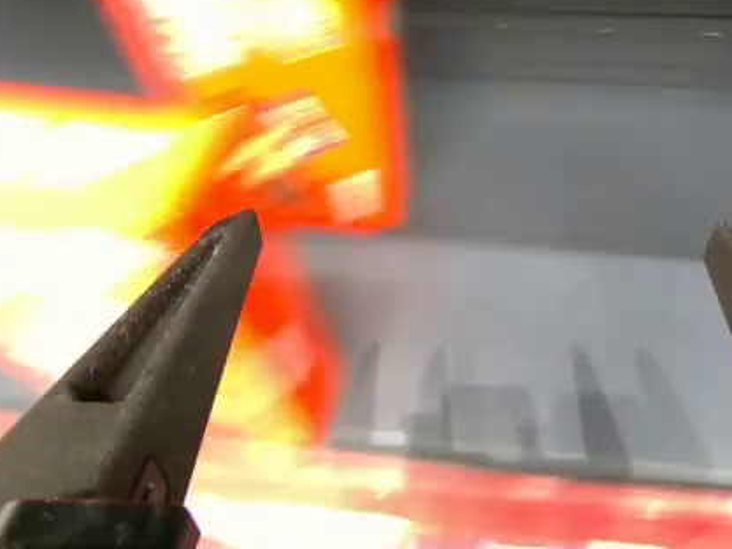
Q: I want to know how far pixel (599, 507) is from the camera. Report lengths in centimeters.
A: 25.1
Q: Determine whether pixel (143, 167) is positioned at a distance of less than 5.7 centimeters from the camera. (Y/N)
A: N.
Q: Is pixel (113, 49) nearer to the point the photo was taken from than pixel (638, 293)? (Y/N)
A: N.
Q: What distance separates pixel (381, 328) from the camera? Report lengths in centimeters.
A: 31.4
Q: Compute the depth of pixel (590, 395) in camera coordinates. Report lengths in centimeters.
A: 27.7
